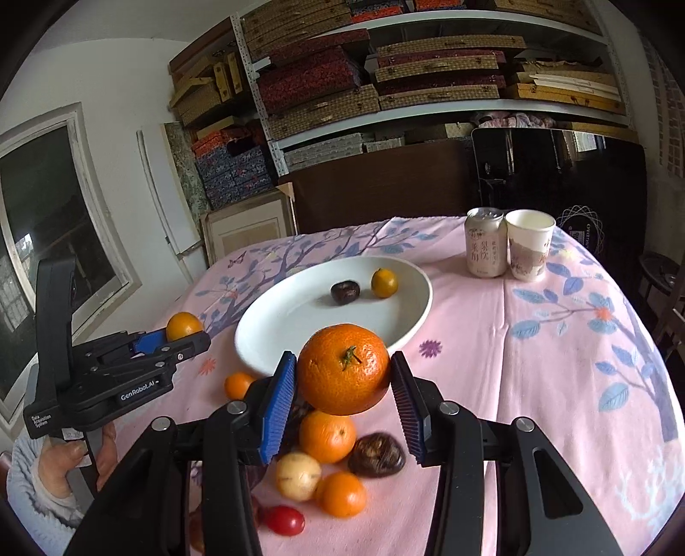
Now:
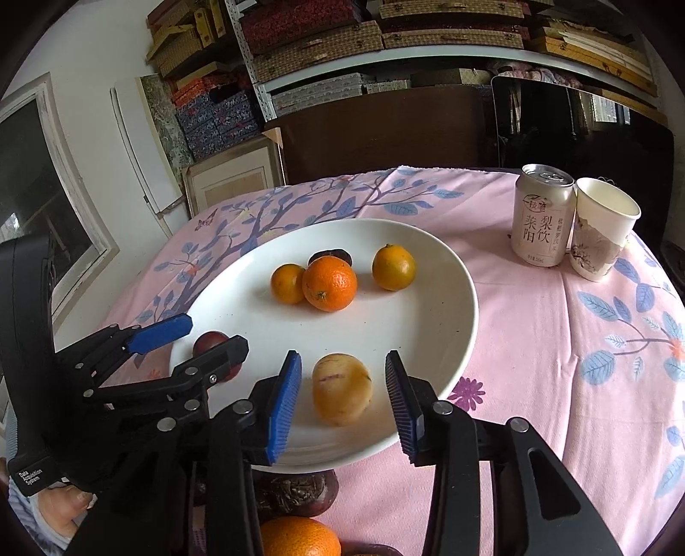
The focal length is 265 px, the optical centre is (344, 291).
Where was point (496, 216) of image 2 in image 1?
[462, 248]
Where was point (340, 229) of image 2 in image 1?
[348, 262]
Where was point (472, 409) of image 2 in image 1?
[434, 356]
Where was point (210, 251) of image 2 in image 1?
[247, 282]
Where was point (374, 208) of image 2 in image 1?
[373, 250]
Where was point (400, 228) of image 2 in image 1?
[388, 260]
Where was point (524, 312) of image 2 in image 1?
[471, 303]
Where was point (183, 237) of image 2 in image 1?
[218, 272]
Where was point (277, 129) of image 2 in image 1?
[289, 184]
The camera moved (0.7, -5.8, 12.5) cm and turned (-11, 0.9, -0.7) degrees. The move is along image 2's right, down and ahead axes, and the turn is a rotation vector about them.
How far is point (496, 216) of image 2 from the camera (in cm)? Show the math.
Match in image 1: (462, 248)
Lens distortion: too large to triangulate
Estimated depth ≈ 28.1 cm
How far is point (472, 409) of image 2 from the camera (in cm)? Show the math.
Match in image 1: (434, 356)
Lens distortion: too large to triangulate
Estimated depth ≈ 14.3 cm
